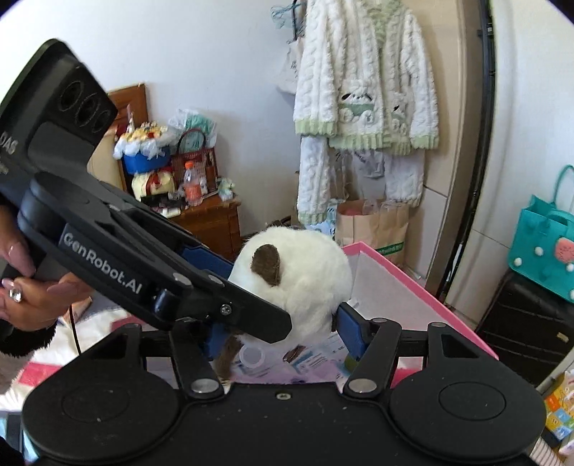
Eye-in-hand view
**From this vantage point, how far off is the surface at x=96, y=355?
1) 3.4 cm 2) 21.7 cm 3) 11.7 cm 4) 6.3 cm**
4

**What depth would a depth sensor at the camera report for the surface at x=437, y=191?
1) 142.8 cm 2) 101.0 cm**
2

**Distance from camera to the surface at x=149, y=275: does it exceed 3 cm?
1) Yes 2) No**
1

